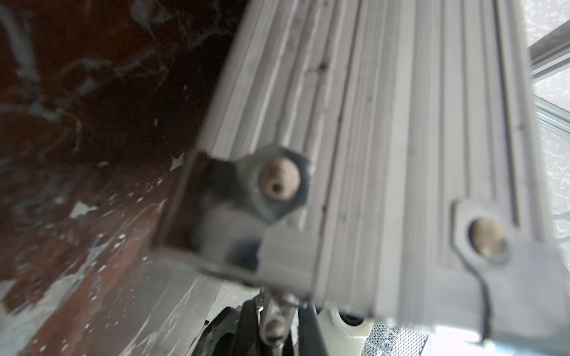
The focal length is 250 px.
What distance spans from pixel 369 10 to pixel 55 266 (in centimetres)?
11.9

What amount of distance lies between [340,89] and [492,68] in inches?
1.56

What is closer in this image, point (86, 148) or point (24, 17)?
point (24, 17)

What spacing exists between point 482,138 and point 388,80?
2.5cm

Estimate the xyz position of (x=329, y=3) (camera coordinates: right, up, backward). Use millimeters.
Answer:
(12, 45, -67)

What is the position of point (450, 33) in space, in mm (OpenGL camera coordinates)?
(44, 36, -64)

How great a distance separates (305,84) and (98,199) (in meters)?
0.078

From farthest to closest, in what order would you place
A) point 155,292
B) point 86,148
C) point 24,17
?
point 155,292, point 86,148, point 24,17

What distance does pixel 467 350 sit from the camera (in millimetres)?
560

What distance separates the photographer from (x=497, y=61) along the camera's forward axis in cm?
6.2

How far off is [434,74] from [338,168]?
3.4 centimetres

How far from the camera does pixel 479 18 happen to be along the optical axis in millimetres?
65

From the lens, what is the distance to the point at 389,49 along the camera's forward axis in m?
0.063

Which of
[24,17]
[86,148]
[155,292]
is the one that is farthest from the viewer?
[155,292]

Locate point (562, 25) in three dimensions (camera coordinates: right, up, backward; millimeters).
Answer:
(456, 235, -389)

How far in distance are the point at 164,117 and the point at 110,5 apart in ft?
0.143

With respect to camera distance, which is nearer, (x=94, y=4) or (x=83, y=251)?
(x=94, y=4)

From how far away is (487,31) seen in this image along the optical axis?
64 mm

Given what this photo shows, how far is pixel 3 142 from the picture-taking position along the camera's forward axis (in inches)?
2.17

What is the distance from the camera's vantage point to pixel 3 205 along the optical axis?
0.202 feet

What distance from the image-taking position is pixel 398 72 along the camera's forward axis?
6.2 cm

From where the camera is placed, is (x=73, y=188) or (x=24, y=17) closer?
(x=24, y=17)

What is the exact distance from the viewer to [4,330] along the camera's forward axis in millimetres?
78
